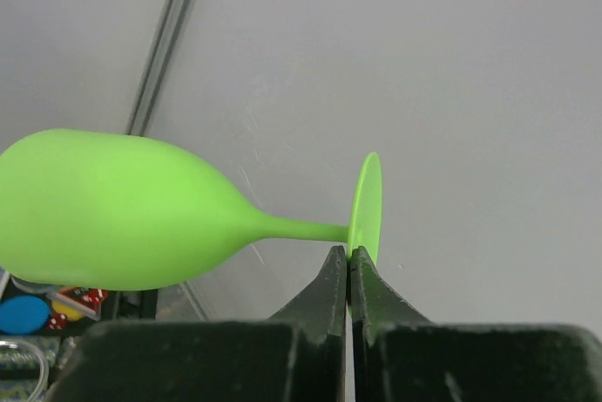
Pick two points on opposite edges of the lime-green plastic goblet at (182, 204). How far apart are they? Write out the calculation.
Real span ≈ 6.2 cm
Edge pixels: (176, 282), (187, 152)
Apparent span = sqrt((187 - 176)^2 + (282 - 152)^2) = 130 px
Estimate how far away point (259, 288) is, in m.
0.613
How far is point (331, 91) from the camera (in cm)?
46.0
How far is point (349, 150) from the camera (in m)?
0.460
